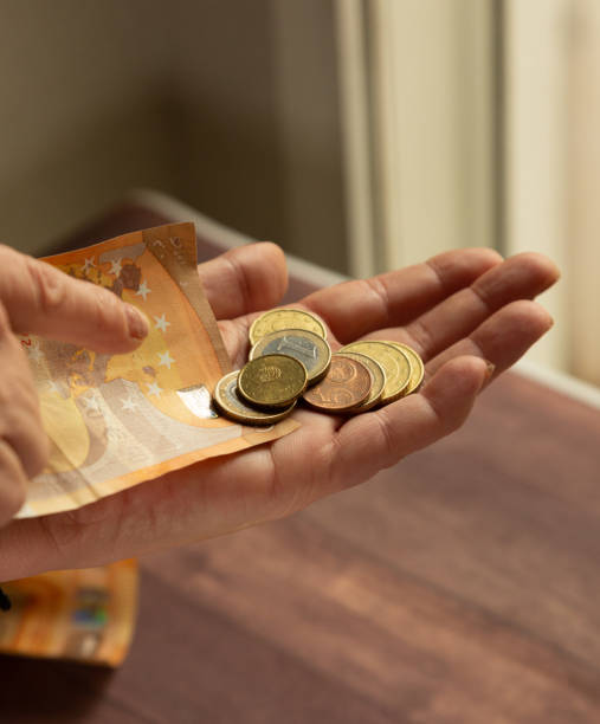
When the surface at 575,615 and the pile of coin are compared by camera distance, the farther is the surface at 575,615.
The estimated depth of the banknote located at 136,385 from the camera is 42.4 centimetres.
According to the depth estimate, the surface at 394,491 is 55.6 centimetres from the camera.
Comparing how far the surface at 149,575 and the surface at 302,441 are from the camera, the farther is the surface at 149,575.
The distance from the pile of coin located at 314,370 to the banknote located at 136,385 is 5.2 centimetres.
